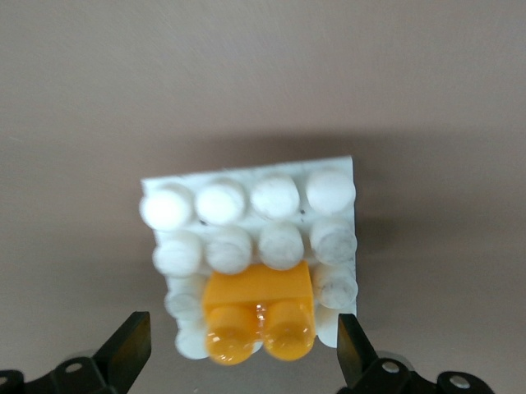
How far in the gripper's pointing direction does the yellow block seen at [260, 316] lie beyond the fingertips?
Still 0.8 cm.
